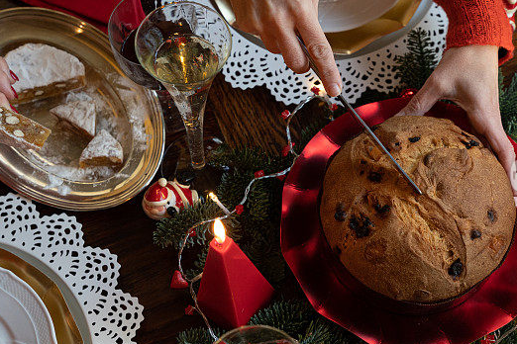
- Now find how far the surface at <83, 36> is from the silver serving tray seen at <60, 143>. Answer in a sentence.
- The distance is about 0.151 meters.
- Give me the depth of the gold-rimmed plate seen at <361, 33>. Tell me briefly.
- Roughly 1.152 meters from the viewpoint.
- How far is it from the white lace doily seen at <274, 67> over to the red charger plate seen at <384, 309>? Tell me briefly.
- Straight line: 0.362 meters.
- How far is the red charger plate seen at <384, 309> from me, looking through this camera? Tell me briefly.
- Maybe 0.970 meters.
- Please determine whether the white lace doily seen at <274, 67> is closer to the camera than the surface at <348, 267>. Reply YES or NO.
- NO
